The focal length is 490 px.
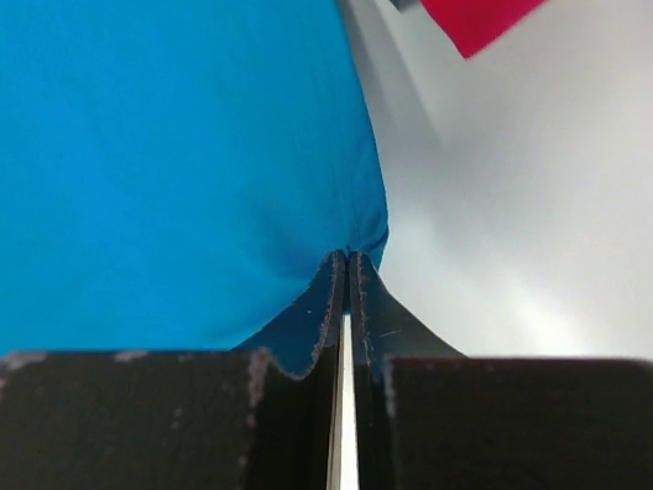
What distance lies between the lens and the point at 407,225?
225 mm

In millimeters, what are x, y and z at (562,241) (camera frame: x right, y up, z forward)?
(98, 1, 196)

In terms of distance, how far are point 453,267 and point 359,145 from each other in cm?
7.1

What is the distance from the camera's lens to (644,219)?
0.18 m

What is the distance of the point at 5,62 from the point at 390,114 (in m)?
0.17

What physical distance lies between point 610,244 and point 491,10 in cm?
11.1

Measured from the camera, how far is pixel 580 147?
18.3 cm

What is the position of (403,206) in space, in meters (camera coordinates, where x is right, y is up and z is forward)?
(0.036, 0.018, 0.224)

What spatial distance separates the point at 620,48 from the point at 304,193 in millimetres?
136

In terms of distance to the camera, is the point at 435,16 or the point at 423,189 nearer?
the point at 435,16

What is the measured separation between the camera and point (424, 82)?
0.20m

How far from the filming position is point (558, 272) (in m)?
0.20

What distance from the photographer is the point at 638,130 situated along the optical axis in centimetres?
17.2

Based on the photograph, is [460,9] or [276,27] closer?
[460,9]

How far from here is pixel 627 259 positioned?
0.19m

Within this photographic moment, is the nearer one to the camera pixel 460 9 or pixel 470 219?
pixel 460 9

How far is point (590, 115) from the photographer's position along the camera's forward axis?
7.02 inches

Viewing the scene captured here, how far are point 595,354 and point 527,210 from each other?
6.9 cm

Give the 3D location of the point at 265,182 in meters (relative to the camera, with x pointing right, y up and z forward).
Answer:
(-0.028, 0.028, 0.217)

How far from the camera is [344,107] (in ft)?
0.68

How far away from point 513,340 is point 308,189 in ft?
0.38
